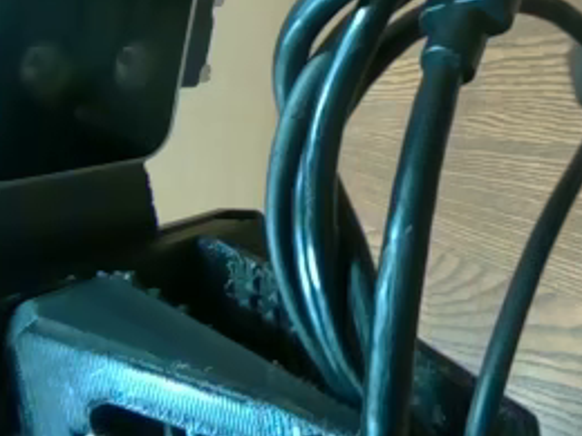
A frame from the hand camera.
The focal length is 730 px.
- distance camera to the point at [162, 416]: 0.112 meters
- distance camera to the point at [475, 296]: 0.511 meters
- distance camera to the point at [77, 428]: 0.121 meters
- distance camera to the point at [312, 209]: 0.093 meters
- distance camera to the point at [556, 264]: 0.430 meters
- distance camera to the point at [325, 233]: 0.094 meters
